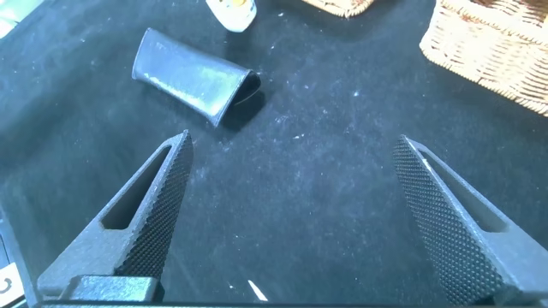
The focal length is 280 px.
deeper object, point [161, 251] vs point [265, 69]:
point [265, 69]
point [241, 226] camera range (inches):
10.4
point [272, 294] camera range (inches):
9.2
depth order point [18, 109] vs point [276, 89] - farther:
point [18, 109]
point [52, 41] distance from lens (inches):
19.4
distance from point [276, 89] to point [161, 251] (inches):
9.8
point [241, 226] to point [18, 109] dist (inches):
17.3
